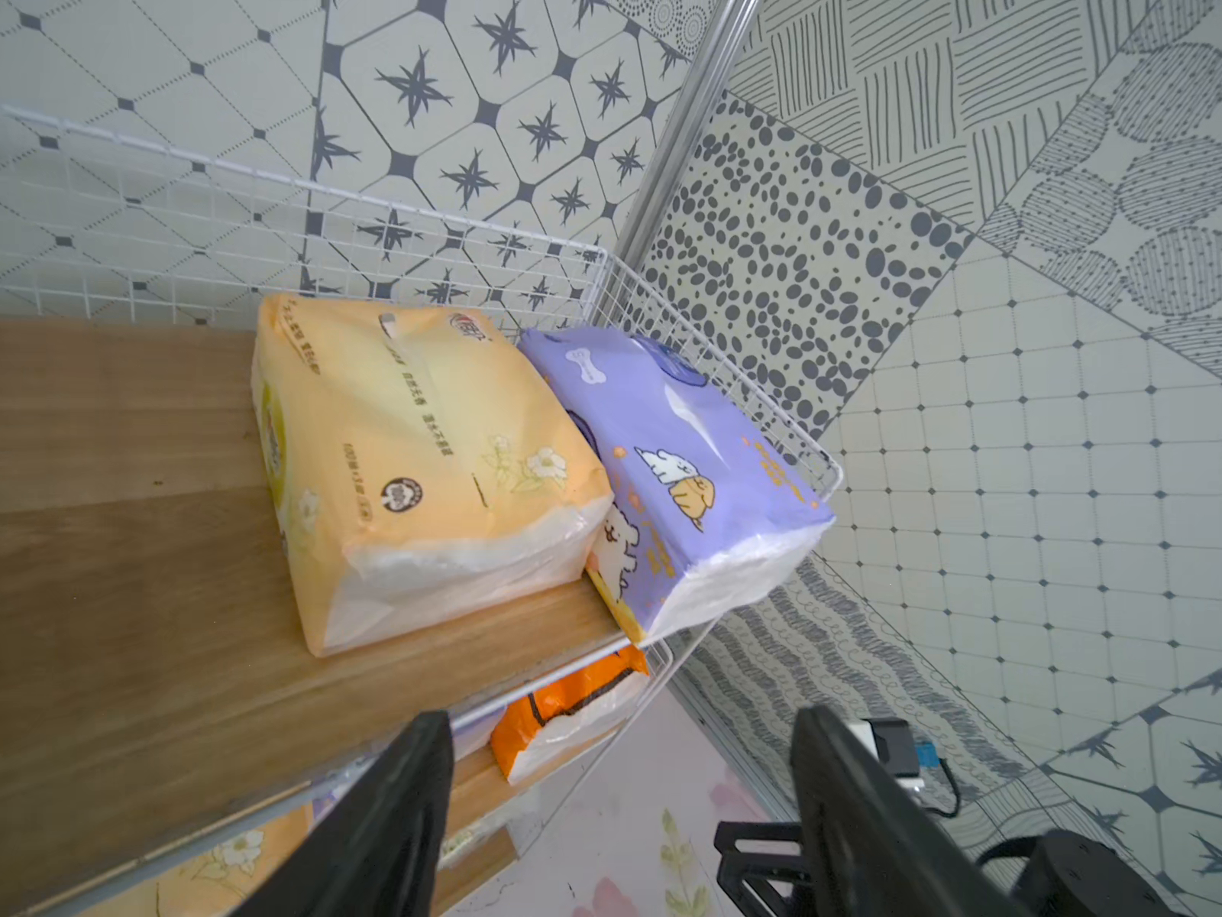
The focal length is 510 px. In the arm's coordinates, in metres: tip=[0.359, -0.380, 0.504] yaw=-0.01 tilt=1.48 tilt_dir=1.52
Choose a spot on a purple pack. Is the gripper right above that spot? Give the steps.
Purple pack: at (711, 526)
Where the gripper would land: (516, 888)
Error right in the image ≈ 0.039 m
Error up in the image ≈ 0.085 m
Image right, in the arm's axes = (cos(yaw), sin(yaw)) = (cos(-0.01), sin(-0.01)) = (1.000, -0.010)
Image up, in the arm's axes = (-sin(yaw), cos(yaw)) = (0.010, 1.000)
Move = error right × image right + error up × image up = 0.039 × (1.000, -0.010) + 0.085 × (0.010, 1.000) = (0.040, 0.085) m
Goal = tip + move = (0.359, -0.380) + (0.040, 0.085) = (0.399, -0.295) m
Distance to move = √(0.040² + 0.085²) = 0.094 m
Lined up (within 0.02 m)? 0.094 ≥ 0.02, so no
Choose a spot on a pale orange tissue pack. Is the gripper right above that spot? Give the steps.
Pale orange tissue pack: at (436, 475)
Where the gripper would land: (516, 888)
Error right in the image ≈ -0.054 m
Error up in the image ≈ 0.077 m
Image right, in the arm's axes = (cos(yaw), sin(yaw)) = (cos(-0.01), sin(-0.01)) = (1.000, -0.010)
Image up, in the arm's axes = (-sin(yaw), cos(yaw)) = (0.010, 1.000)
Move = error right × image right + error up × image up = -0.054 × (1.000, -0.010) + 0.077 × (0.010, 1.000) = (-0.053, 0.078) m
Goal = tip + move = (0.359, -0.380) + (-0.053, 0.078) = (0.306, -0.302) m
Distance to move = √((-0.053)² + 0.078²) = 0.094 m
Lined up (within 0.02 m)? 0.094 ≥ 0.02, so no
